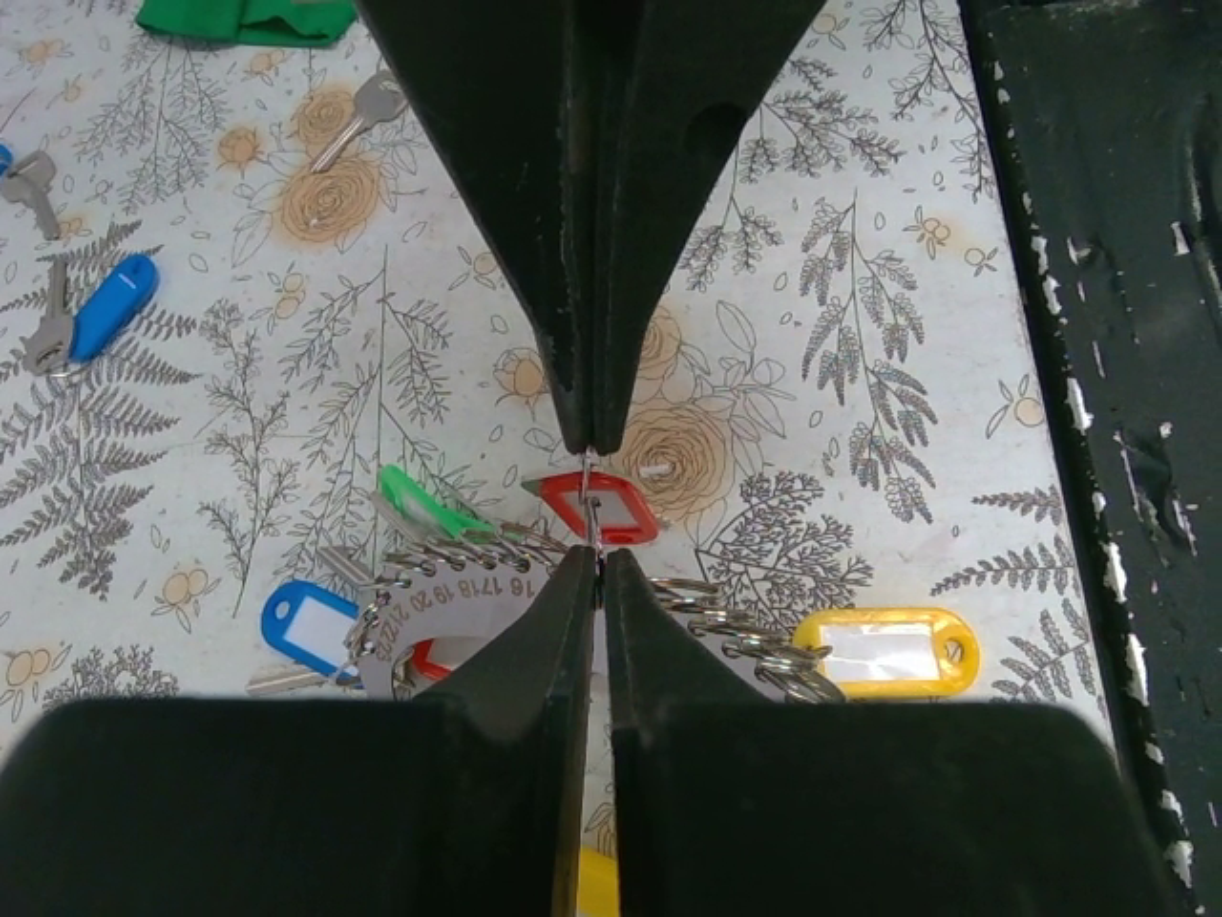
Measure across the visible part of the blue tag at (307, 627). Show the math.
Real span: about 2.2 cm
Opposite edges: (292, 658), (326, 590)
Apparent span = sqrt((326 - 292)^2 + (658 - 590)^2) = 76 px
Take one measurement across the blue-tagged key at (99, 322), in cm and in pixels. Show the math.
Real span: about 4.8 cm
Opposite edges: (69, 358), (152, 260)
Apparent span = sqrt((152 - 69)^2 + (358 - 260)^2) = 128 px
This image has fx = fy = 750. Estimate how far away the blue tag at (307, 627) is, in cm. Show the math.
Depth = focal length * real span / apparent span = 750 * 2.2 / 76 = 21.7 cm
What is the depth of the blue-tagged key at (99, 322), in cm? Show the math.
Depth = focal length * real span / apparent span = 750 * 4.8 / 128 = 28.1 cm
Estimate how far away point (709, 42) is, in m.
0.078
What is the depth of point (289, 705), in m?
0.034
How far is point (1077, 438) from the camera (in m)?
0.199
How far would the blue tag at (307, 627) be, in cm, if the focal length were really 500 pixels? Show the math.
Depth = focal length * real span / apparent span = 500 * 2.2 / 76 = 14.5 cm
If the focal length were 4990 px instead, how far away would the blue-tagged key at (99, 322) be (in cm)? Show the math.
Depth = focal length * real span / apparent span = 4990 * 4.8 / 128 = 187.1 cm
